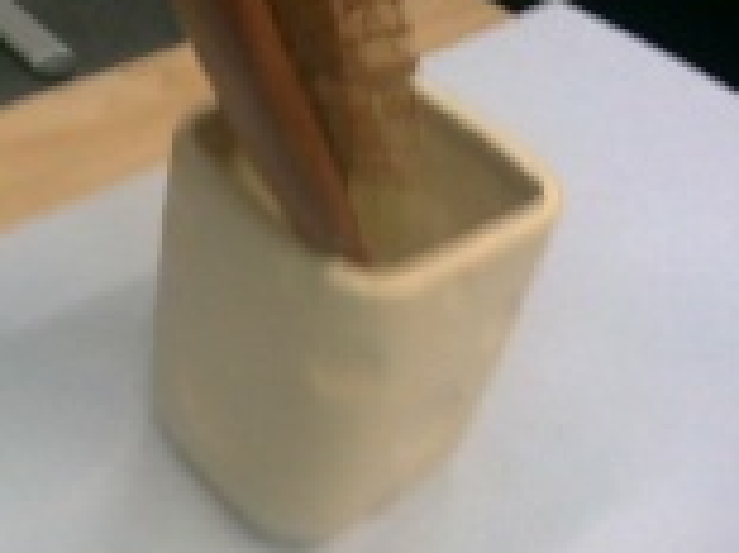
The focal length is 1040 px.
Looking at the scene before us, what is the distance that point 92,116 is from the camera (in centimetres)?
48.5

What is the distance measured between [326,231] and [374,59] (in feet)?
0.134

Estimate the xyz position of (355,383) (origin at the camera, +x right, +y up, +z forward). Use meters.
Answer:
(-0.004, -0.026, 0.255)

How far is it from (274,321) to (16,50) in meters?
1.469

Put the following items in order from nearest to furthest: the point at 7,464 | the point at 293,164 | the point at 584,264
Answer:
1. the point at 293,164
2. the point at 7,464
3. the point at 584,264

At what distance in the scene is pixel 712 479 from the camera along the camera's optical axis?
367 mm

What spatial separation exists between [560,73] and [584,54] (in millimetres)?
28

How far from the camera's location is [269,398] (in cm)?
26.9

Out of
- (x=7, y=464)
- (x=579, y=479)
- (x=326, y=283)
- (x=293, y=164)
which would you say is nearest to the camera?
(x=293, y=164)

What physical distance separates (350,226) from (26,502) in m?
0.144

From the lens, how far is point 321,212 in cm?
22.3

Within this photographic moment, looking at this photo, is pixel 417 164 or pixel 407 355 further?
pixel 417 164

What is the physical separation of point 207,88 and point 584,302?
0.217 m

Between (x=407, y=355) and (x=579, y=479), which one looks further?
(x=579, y=479)

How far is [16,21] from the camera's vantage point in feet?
5.333

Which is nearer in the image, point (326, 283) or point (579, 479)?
point (326, 283)

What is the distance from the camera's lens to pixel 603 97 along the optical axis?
55.0 cm

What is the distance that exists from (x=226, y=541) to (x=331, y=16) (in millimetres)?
173

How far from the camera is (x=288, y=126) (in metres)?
0.205

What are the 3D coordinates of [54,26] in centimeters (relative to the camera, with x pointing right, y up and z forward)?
(-52.2, 41.4, 169.3)

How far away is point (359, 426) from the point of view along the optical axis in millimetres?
267

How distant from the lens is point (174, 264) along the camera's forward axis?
27.8cm

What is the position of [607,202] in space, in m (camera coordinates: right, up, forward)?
(0.104, 0.032, 0.480)
